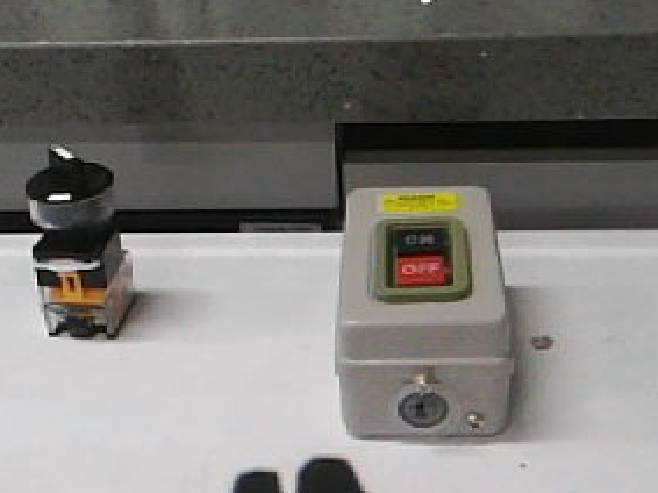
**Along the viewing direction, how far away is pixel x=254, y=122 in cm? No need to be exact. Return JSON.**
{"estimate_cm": 50}

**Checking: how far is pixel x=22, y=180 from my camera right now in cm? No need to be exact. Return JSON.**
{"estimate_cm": 54}

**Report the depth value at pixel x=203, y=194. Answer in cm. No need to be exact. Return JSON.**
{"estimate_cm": 54}

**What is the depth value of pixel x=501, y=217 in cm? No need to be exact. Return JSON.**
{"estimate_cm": 54}

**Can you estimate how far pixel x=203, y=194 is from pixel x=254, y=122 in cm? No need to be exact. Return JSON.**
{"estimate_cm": 6}

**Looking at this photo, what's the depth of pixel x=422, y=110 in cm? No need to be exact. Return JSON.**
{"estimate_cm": 49}

